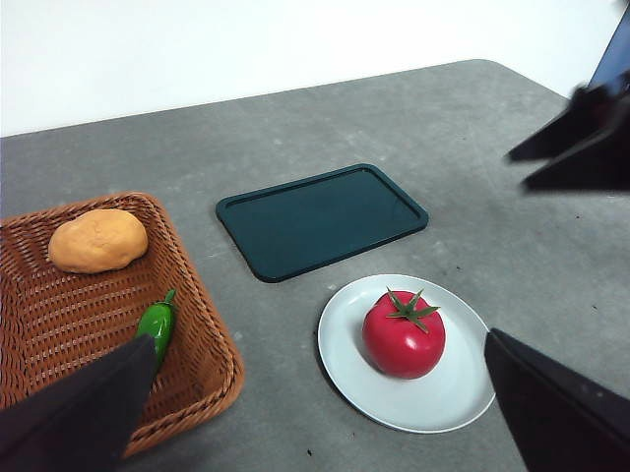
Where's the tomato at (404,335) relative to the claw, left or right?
The answer is right.
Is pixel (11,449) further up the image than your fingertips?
No.
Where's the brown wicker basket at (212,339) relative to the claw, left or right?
The answer is left.
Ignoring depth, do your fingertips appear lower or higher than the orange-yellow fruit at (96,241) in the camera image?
In the camera image, the fingertips appear lower than the orange-yellow fruit at (96,241).
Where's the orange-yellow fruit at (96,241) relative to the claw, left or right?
The answer is left.
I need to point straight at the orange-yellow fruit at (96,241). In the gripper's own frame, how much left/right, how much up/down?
Move the gripper 22.7 centimeters left and 9.1 centimeters down.
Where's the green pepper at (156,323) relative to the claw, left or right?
The answer is left.
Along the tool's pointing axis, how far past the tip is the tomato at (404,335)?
24.8 centimeters forward.
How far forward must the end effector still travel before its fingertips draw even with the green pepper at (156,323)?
About 25.6 centimeters along the axis.
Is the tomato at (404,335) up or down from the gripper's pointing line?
For pointing at the tomato at (404,335), the required vertical shift in gripper coordinates is down.
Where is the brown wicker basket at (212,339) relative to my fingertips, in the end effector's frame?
Measured from the fingertips in the end effector's frame, the brown wicker basket at (212,339) lies 9.7 centimeters left, 15.0 centimeters down and 23.0 centimeters forward.
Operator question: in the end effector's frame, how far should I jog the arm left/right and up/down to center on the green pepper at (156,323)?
The alignment correction needed for the green pepper at (156,323) in the gripper's frame is 15.5 centimeters left and 15.0 centimeters down.
